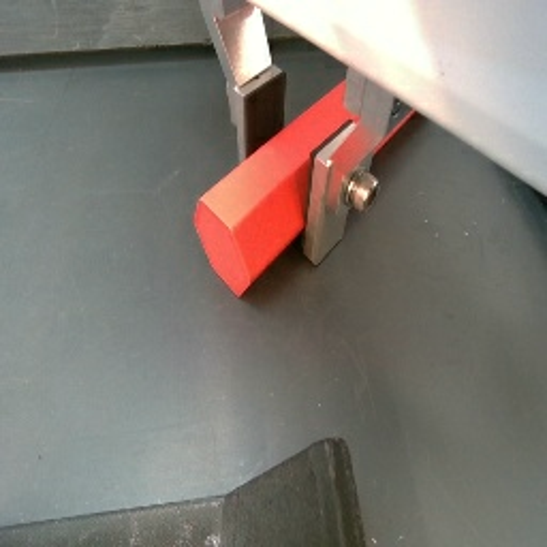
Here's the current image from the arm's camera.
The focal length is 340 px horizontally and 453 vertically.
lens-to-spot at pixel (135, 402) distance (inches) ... 4
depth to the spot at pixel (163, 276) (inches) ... 5
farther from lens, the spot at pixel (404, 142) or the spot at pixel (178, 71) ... spot at pixel (178, 71)
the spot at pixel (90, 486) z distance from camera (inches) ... 4
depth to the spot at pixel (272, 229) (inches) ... 5
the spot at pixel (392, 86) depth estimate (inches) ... 3
